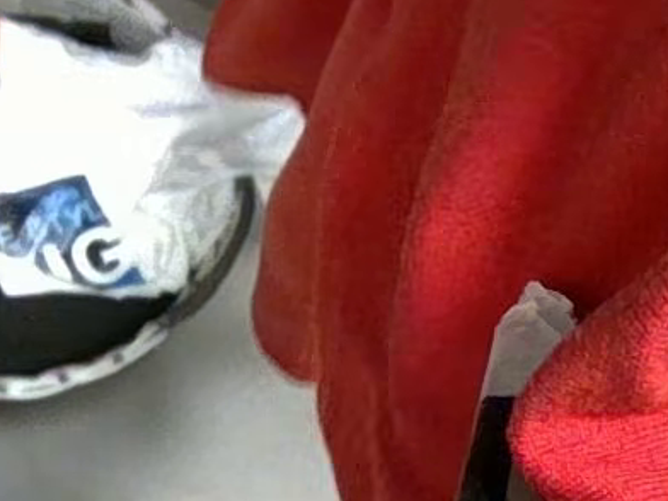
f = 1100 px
What's the camera's distance to the point at column 225, row 396 in m?
Approx. 1.26m.
Depth estimate for the point at column 29, row 319, please. Give it in m.
Approx. 0.93m.
please estimate depth for the point at column 212, row 338
Give it in m.
Approx. 1.27m.
which one is more distant the point at column 34, row 227 or the point at column 237, row 435
The point at column 237, row 435.
When you look at this picture and think about how far things are from the camera, which would you say is nearer, the point at column 132, row 154 or the point at column 74, row 442?
The point at column 132, row 154.
how far the point at column 34, row 227 from the point at column 74, row 442
Give it in m.
Approx. 0.37m.
